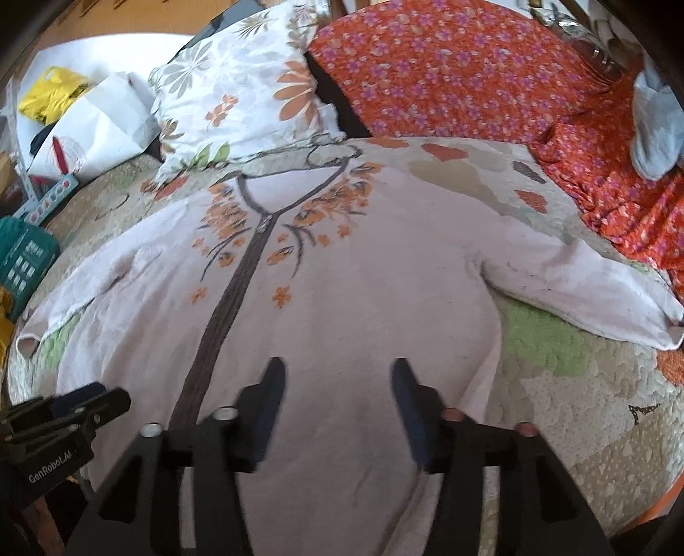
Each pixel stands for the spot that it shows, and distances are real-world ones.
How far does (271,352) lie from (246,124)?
1.497ft

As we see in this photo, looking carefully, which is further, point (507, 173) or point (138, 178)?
point (138, 178)

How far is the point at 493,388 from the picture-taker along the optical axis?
0.457 feet

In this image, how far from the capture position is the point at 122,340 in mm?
183

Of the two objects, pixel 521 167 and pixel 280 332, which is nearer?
pixel 280 332

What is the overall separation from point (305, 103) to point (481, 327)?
0.484 m

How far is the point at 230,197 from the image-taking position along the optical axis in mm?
349

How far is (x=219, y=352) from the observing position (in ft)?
0.556

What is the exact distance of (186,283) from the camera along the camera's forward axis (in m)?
0.228

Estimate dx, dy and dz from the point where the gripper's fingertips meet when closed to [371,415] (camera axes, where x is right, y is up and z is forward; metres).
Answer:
(0.017, -0.031, 0.005)

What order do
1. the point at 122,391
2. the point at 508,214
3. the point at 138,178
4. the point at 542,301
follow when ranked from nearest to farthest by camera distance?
the point at 122,391, the point at 542,301, the point at 508,214, the point at 138,178

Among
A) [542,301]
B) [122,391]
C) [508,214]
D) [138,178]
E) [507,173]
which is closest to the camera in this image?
[122,391]

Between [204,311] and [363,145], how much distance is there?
398 mm

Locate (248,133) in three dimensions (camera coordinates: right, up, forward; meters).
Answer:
(-0.173, 0.310, 0.419)

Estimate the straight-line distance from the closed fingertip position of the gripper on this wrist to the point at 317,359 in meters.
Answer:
0.036

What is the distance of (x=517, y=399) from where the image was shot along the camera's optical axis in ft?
0.431

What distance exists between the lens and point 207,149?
433mm

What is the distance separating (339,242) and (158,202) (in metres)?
0.406

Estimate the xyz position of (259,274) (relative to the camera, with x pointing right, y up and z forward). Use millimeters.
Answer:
(-68, 17, 222)

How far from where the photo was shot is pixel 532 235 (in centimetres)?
23.9

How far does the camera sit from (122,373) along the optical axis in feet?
0.527

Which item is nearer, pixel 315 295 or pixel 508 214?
pixel 315 295

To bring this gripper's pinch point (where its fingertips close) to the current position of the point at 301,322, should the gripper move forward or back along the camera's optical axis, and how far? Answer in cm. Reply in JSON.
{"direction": "forward", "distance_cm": 5.4}

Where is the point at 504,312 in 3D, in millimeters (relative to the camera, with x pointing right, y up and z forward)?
(132, -14, 179)

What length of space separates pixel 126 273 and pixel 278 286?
0.759 feet

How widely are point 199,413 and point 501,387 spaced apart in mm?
195

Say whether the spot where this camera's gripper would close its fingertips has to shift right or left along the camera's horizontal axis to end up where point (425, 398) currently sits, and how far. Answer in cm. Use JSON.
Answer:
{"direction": "right", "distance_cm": 3.0}
